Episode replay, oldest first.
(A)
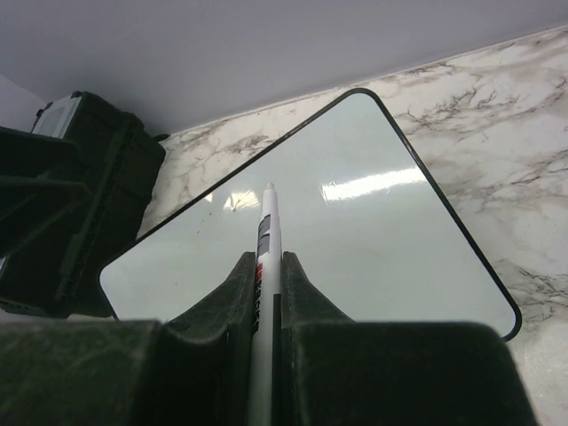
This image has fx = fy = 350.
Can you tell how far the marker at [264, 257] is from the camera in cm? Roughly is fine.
13 cm

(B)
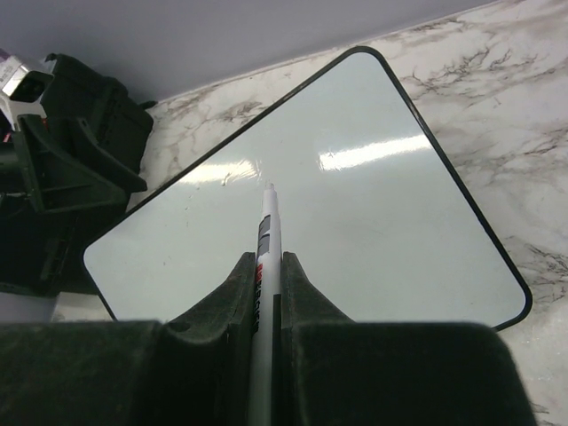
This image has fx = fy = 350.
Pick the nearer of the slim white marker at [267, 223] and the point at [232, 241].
the slim white marker at [267, 223]

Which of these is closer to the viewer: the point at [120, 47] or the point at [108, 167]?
the point at [108, 167]

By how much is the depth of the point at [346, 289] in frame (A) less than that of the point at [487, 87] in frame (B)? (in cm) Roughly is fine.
6 cm

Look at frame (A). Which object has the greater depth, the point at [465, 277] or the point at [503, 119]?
the point at [503, 119]

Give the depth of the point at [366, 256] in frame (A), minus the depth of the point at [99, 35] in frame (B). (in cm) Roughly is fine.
-25 cm

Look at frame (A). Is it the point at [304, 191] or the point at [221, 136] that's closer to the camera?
the point at [304, 191]

